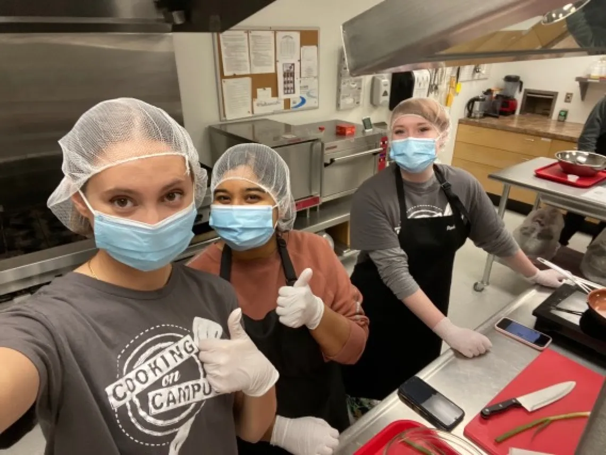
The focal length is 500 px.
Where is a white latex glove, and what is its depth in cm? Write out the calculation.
Location: (237, 362)
Edges: (212, 339), (264, 394)
Size in the image = sqrt((264 - 212)^2 + (394 - 339)^2) = 76 px
Physical size: about 13.4 cm
Distance = focal length * physical size / size in the image = 500 * 13.4 / 76 = 88.2 cm
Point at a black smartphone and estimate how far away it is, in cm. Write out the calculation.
Location: (431, 404)
Edges: (402, 384), (459, 423)
Size in the image = sqrt((459 - 402)^2 + (423 - 384)^2) = 69 px
Physical size: about 14.7 cm
Distance = focal length * physical size / size in the image = 500 * 14.7 / 69 = 106.5 cm
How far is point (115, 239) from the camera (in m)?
0.823
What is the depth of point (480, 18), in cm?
52.8
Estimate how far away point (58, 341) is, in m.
0.730
